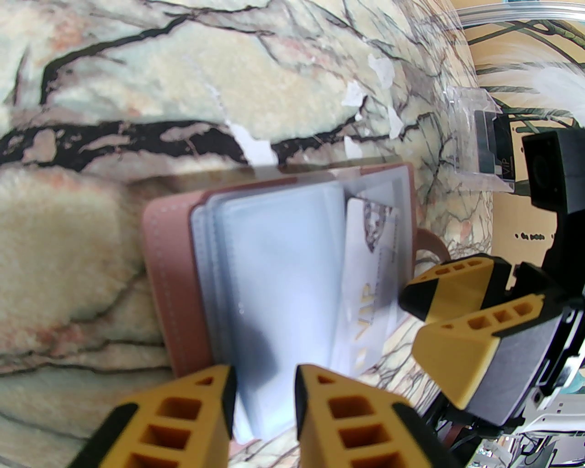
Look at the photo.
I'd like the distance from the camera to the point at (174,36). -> 8.5 centimeters
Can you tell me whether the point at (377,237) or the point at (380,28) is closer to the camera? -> The point at (377,237)
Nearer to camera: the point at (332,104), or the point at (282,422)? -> The point at (282,422)
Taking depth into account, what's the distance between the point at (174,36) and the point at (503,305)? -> 17.3 centimeters
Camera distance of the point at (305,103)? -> 12.6 centimeters
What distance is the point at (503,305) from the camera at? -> 10.2 centimeters
